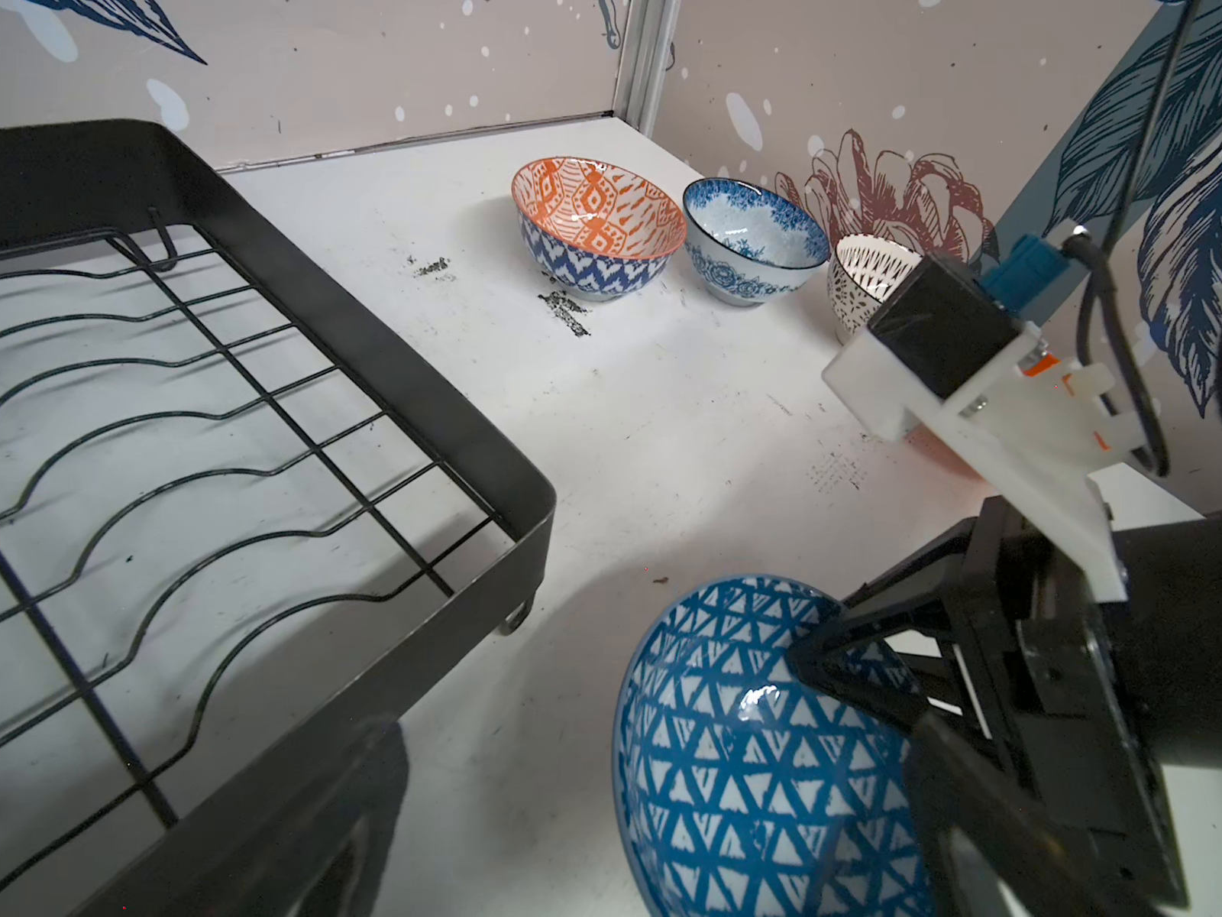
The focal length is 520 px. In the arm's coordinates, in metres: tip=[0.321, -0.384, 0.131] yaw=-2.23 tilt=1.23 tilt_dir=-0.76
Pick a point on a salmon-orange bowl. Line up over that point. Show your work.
Salmon-orange bowl: at (601, 221)
Spot straight below the gripper: (562, 849)
Gap right in the image ≈ -0.012 m, after correcting for the viewing angle (in raw pixels, the point is right of the landing spot)
Gap up in the image ≈ 0.363 m
Image right, in the arm's axes = (cos(yaw), sin(yaw)) = (cos(-2.23), sin(-2.23)) = (-0.612, -0.790)
Image up, in the arm's axes = (-sin(yaw), cos(yaw)) = (0.790, -0.612)
Move = gap right × image right + gap up × image up = -0.012 × (-0.612, -0.790) + 0.363 × (0.790, -0.612) = (0.294, -0.213) m
Target = tip + move = (0.321, -0.384) + (0.294, -0.213) = (0.615, -0.597) m
Length of the move = √(0.294² + (-0.213)²) = 0.363 m
Lined up already (within 0.02 m)? 0.363 ≥ 0.02, so no
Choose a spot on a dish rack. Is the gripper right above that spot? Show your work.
Dish rack: at (234, 526)
Spot straight below the gripper: (562, 849)
Gap right in the image ≈ -0.143 m
Gap up in the image ≈ 0.095 m
Image right, in the arm's axes = (cos(yaw), sin(yaw)) = (cos(-2.23), sin(-2.23)) = (-0.612, -0.790)
Image up, in the arm's axes = (-sin(yaw), cos(yaw)) = (0.790, -0.612)
Move = gap right × image right + gap up × image up = -0.143 × (-0.612, -0.790) + 0.095 × (0.790, -0.612) = (0.163, 0.055) m
Target = tip + move = (0.321, -0.384) + (0.163, 0.055) = (0.484, -0.329) m
Length of the move = √(0.163² + 0.055²) = 0.172 m
Lined up (within 0.02 m)? 0.172 ≥ 0.02, so no
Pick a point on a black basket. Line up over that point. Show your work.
Black basket: at (97, 192)
Spot straight below the gripper: (562, 849)
Gap right in the image ≈ -0.252 m
Gap up in the image ≈ 0.227 m
Image right, in the arm's axes = (cos(yaw), sin(yaw)) = (cos(-2.23), sin(-2.23)) = (-0.612, -0.790)
Image up, in the arm's axes = (-sin(yaw), cos(yaw)) = (0.790, -0.612)
Move = gap right × image right + gap up × image up = -0.252 × (-0.612, -0.790) + 0.227 × (0.790, -0.612) = (0.334, 0.060) m
Target = tip + move = (0.321, -0.384) + (0.334, 0.060) = (0.655, -0.324) m
Length of the move = √(0.334² + 0.060²) = 0.339 m
Lined up already (within 0.02 m)? 0.339 ≥ 0.02, so no
